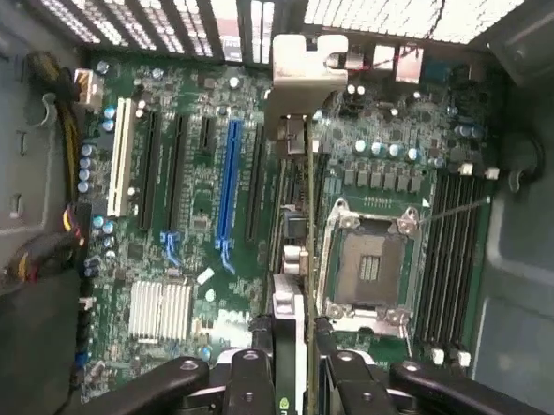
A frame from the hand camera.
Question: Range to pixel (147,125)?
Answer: 27.8 centimeters

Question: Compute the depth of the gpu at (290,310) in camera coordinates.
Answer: 13.7 centimeters

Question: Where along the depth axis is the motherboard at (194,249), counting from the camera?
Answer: 28.4 centimeters

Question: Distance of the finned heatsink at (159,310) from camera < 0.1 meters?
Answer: no

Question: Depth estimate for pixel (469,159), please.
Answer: 28.9 centimeters

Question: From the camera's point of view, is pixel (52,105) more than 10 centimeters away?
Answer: yes

